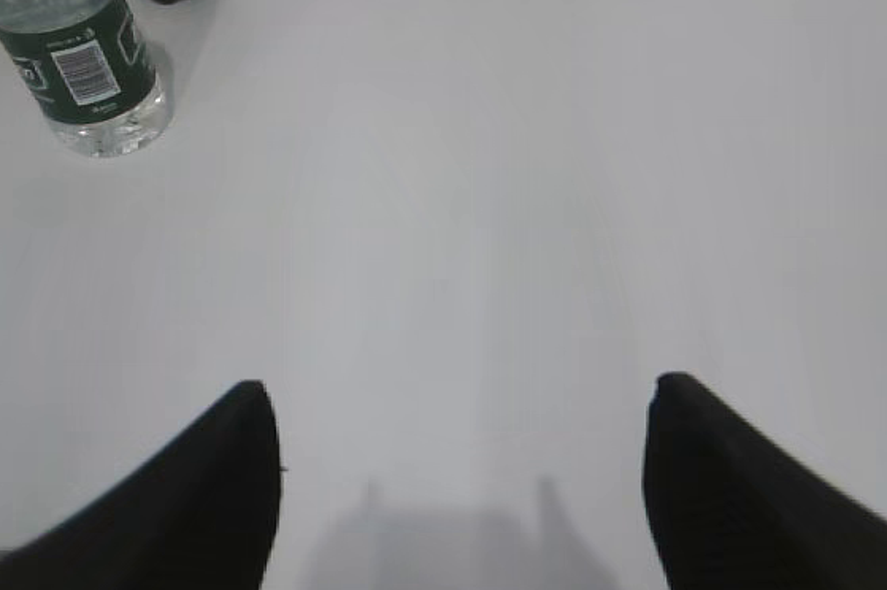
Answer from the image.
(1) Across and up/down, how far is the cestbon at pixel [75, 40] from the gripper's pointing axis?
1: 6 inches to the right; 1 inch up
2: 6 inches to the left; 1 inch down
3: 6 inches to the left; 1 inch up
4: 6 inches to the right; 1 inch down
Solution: 3
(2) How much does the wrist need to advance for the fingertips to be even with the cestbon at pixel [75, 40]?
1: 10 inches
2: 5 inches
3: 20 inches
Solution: 1
